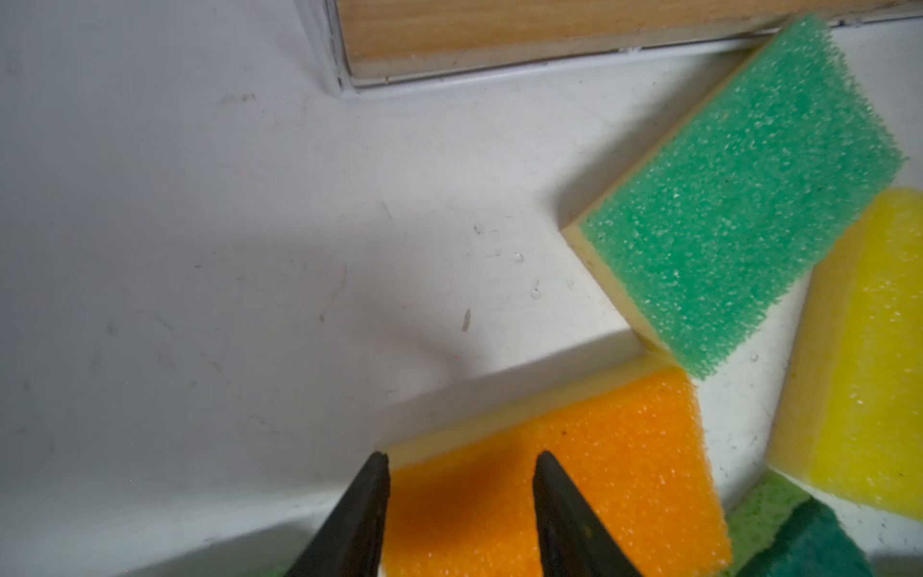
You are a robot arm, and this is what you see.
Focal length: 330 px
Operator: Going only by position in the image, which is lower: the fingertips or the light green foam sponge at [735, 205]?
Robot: In the image, the fingertips appear lower than the light green foam sponge at [735, 205].
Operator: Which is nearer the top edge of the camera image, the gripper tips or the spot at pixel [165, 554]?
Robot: The gripper tips are nearer the top of the camera image than the spot at pixel [165, 554].
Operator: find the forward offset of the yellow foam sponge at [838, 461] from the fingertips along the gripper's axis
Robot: Close to 1.8 centimeters.
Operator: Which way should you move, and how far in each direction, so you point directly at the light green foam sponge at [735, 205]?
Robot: Just 10.0 centimeters to the right and 5.8 centimeters up.
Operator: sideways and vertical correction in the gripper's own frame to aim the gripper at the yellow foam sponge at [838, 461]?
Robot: To center the yellow foam sponge at [838, 461] on the tool axis, the gripper moves 14.4 centimeters to the right and 2.4 centimeters down.
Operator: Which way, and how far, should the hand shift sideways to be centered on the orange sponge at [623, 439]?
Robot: 5.7 centimeters to the right.
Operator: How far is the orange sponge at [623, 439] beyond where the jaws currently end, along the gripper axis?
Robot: Roughly 1.5 centimeters.
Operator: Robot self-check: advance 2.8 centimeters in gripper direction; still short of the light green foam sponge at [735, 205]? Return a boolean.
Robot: true
